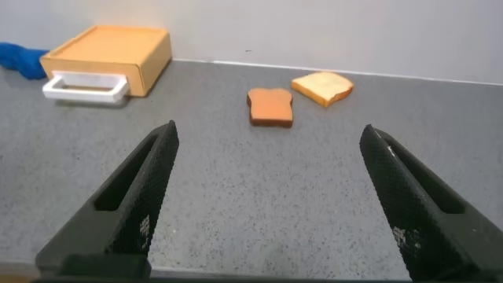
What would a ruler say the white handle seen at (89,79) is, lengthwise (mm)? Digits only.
152

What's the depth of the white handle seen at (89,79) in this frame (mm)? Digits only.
515

